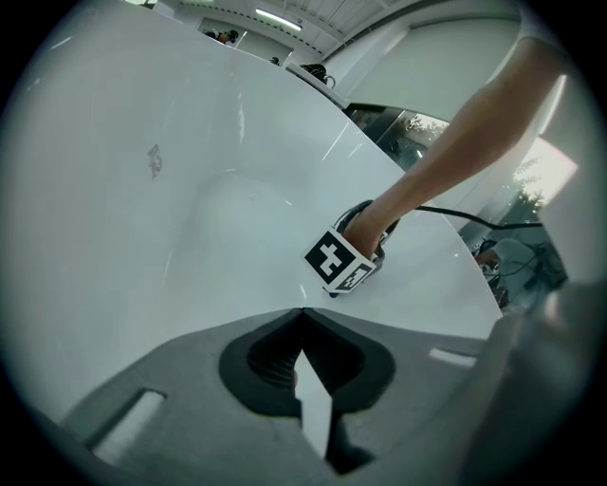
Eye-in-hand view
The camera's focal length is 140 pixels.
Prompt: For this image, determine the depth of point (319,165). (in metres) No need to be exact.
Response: Depth: 0.64 metres.

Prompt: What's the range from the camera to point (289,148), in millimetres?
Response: 650 millimetres from the camera.

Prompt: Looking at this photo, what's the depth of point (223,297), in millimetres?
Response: Approximately 305 millimetres.

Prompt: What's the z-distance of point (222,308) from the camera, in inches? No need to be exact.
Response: About 11 inches.

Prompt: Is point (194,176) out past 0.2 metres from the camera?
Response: yes

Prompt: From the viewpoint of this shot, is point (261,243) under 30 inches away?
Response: yes

